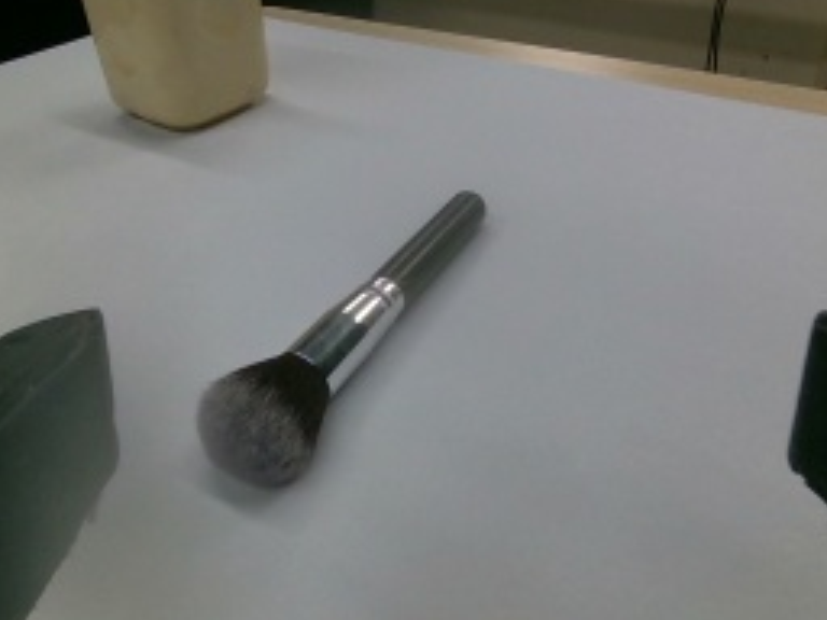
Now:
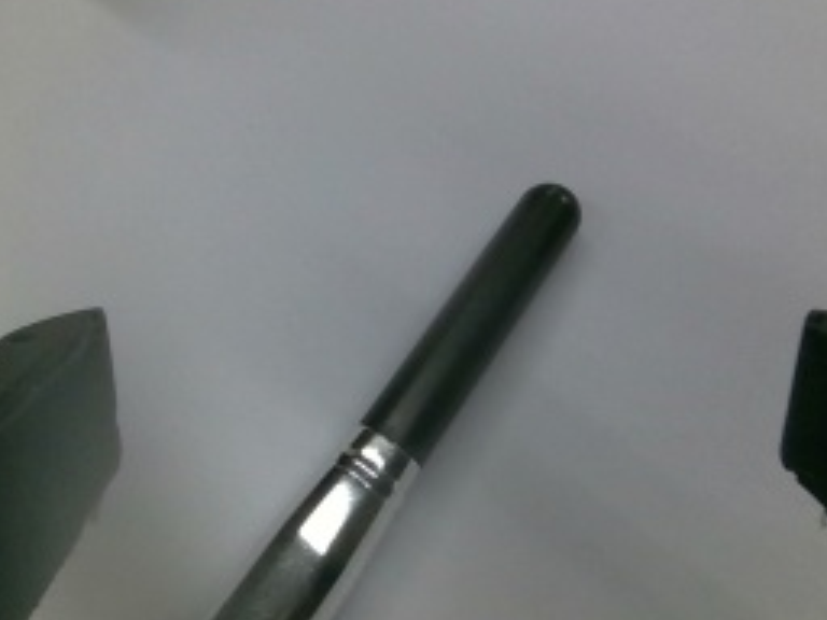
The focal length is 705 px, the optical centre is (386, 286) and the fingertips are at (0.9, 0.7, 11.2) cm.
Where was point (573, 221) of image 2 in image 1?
[481, 207]
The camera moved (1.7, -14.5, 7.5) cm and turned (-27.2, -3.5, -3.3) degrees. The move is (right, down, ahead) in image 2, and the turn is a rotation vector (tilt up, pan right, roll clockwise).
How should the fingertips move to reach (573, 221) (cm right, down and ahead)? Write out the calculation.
Same point in image 1: (481, 207)
Lens distortion: small
Without the rotation = (481, 207) rotated by (27.2, 3.5, 3.3) degrees = (565, -177)
Parallax in y = -177 - 221 = -398 px
Pixels from centre = -177 - 286 = -463 px
Depth = (focal length · move down - pixels from centre · move ahead) / parallax = (705 · (-14.5) - (-463) · 7.5) / (-398) = (-10222.5 - (-3472.5)) / (-398) = -6750 / (-398) = 17.0 cm
Right of the camera = (x - centre x) · depth / focal length = (573 - 386) · 17.0 / 705 = 4.5 cm
Down from the camera = (y - centre y) · depth / focal length = (221 - 286) · 17.0 / 705 = -1.6 cm
From the fingertips = (right, down, depth) - fingertips = (4.5, -1.6, 17.0) - (0.9, 0.7, 11.2) = (3.6, -2.3, 5.8) cm
Would closing now pinch that exact spot? no
